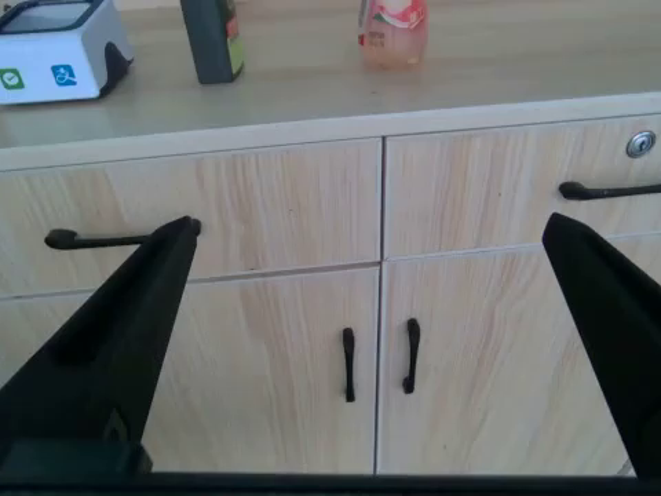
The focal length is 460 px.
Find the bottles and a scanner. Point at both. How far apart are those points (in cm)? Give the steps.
Bottles: pixel (211, 39), depth ≈ 39.8 cm
Scanner: pixel (46, 47), depth ≈ 37.6 cm
Offset in the image plane ≈ 13.2 cm
Depth offset = 39.8 − 37.6 = 2.2 cm
Distance = √(offset in the image plane² + depth offset²) = √(13.2² + 2.2²) = 13.4 cm
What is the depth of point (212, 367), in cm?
52.8
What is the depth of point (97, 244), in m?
0.39
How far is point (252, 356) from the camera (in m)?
0.52
